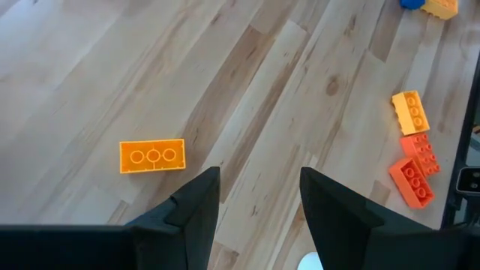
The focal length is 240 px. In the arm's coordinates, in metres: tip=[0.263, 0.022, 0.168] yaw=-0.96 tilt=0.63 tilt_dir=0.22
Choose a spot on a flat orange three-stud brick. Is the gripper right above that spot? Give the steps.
Flat orange three-stud brick: at (152, 156)
Going straight down, the gripper lands at: (209, 188)
Error right in the picture ≈ -0.062 m
Error up in the picture ≈ 0.032 m
Picture right, in the arm's axes = (cos(yaw), sin(yaw)) = (cos(-0.96), sin(-0.96)) = (0.574, -0.819)
Picture up, in the arm's axes = (-sin(yaw), cos(yaw)) = (0.819, 0.574)
Move = error right × picture right + error up × picture up = -0.062 × (0.574, -0.819) + 0.032 × (0.819, 0.574) = (-0.009, 0.069) m
New position = tip + move = (0.263, 0.022) + (-0.009, 0.069) = (0.254, 0.091) m
Distance to move = √((-0.009)² + 0.069²) = 0.070 m
Lined up (within 0.02 m)? 0.070 ≥ 0.02, so no
